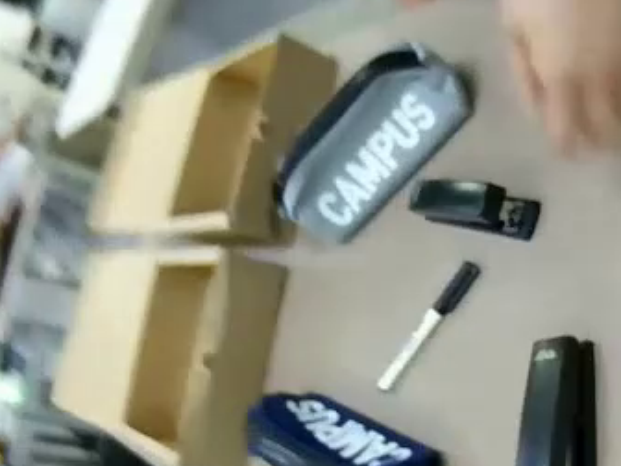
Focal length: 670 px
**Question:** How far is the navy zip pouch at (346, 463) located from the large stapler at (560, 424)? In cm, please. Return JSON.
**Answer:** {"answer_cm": 18.3}

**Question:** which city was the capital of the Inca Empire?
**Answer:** Cusco was the capital of the Inca Empire.

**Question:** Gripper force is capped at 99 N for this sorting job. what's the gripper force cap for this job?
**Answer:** The gripper force is capped at 99 N.

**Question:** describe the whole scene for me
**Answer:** A table holds two light wooden open boxes, a grey pouch and a navy pouch that both say CAMPUS, a pen or marker, and two black stapler-like items. Part of a hand shows at the top right. The image is blurry, with a cluttered background on the left.

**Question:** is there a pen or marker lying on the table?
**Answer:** Yes, there's one with a dark end and a white body on the table.

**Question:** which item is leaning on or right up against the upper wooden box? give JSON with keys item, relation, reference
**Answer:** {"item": "grey pouch", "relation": "next to", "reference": "upper wooden box"}

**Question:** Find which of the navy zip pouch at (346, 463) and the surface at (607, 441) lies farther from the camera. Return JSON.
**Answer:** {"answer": "navy zip pouch at (346, 463)"}

